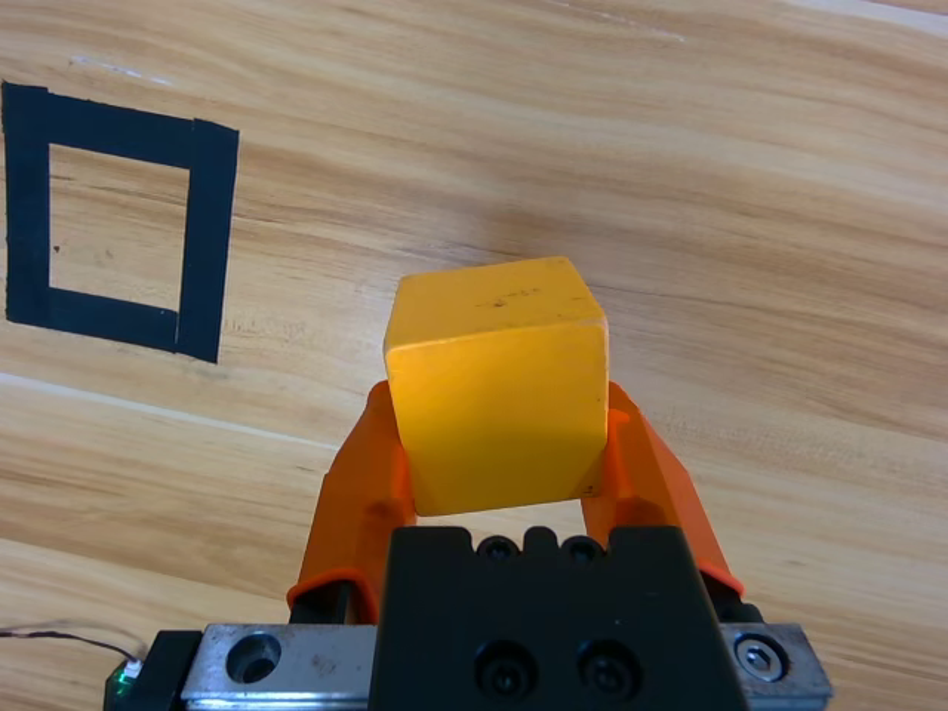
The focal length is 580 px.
Operator: What is the distance between the camera and the yellow cube?
Robot: 11.1 cm.
Operator: Does the width of the yellow cube exceed 7 cm? True or false?
Robot: False.
Operator: How distant is the yellow cube @ (495,348) from the black tape square @ (40,119)?
Robot: 25.1 cm.
